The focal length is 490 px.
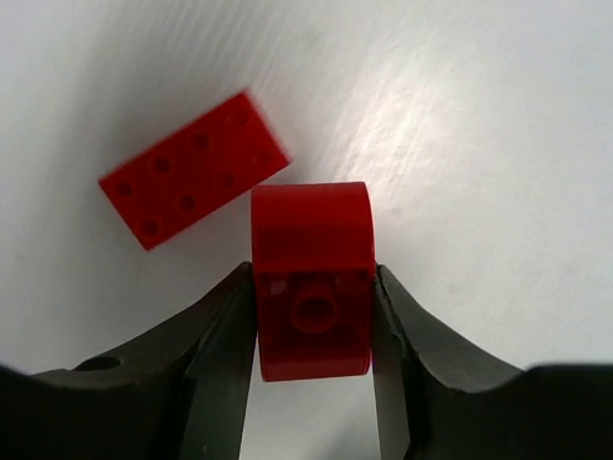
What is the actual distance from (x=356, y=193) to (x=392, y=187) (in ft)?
0.227

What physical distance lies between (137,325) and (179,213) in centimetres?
5.9

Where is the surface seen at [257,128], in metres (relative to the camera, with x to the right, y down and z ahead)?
(-0.018, -0.037, 0.180)

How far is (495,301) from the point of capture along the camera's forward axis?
21.7 centimetres

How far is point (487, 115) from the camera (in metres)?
0.201

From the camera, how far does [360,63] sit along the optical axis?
0.195 m

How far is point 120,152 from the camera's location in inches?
7.79

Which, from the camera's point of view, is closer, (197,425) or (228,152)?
(197,425)

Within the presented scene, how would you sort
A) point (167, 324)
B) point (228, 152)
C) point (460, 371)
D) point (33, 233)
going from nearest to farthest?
point (460, 371), point (167, 324), point (228, 152), point (33, 233)

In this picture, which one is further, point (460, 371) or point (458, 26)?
point (458, 26)

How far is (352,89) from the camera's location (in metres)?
0.197

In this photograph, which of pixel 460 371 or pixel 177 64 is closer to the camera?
pixel 460 371

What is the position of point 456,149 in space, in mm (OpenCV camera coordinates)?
(63, -34, 203)

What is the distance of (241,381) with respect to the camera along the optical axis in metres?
0.120

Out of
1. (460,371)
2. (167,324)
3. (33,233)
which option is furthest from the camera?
(33,233)

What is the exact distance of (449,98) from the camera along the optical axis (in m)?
0.199

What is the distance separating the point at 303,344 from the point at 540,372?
4.59 inches

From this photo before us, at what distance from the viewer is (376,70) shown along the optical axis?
0.195 m

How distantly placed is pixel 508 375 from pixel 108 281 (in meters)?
0.176

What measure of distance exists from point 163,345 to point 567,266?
7.56 inches

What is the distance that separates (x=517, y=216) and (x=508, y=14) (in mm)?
84

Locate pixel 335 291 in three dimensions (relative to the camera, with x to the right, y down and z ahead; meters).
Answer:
(0.008, 0.017, 0.140)

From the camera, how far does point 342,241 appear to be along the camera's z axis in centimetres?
13.5
